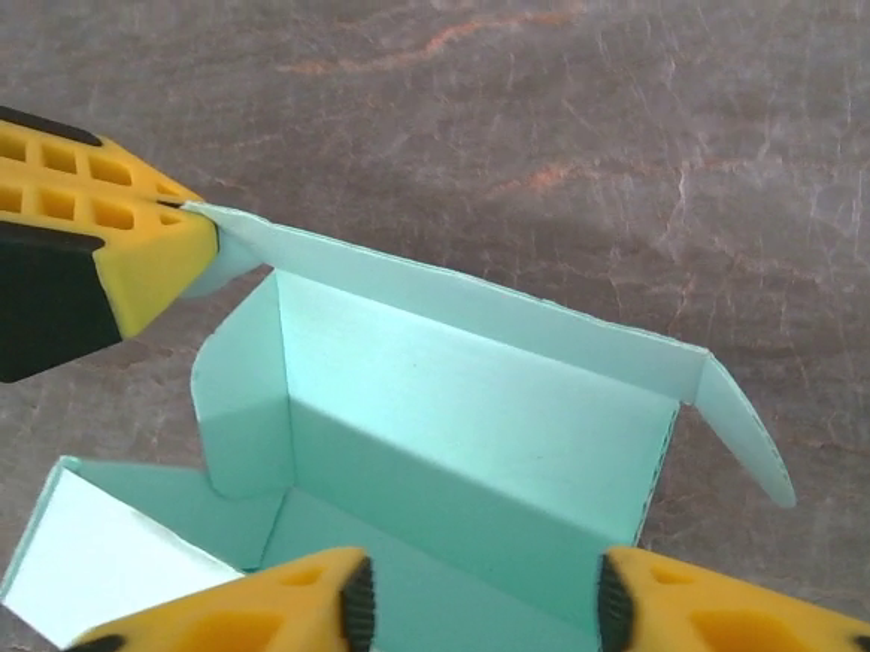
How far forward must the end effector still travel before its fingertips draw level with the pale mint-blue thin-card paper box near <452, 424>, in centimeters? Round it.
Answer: It's 9 cm.
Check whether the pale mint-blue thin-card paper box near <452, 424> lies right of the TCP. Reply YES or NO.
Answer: NO
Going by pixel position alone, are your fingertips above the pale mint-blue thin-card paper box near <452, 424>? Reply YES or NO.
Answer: NO.
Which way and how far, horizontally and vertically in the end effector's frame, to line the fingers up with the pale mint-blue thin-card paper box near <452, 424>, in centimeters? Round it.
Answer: It's 1 cm to the left and 3 cm down in the gripper's frame.
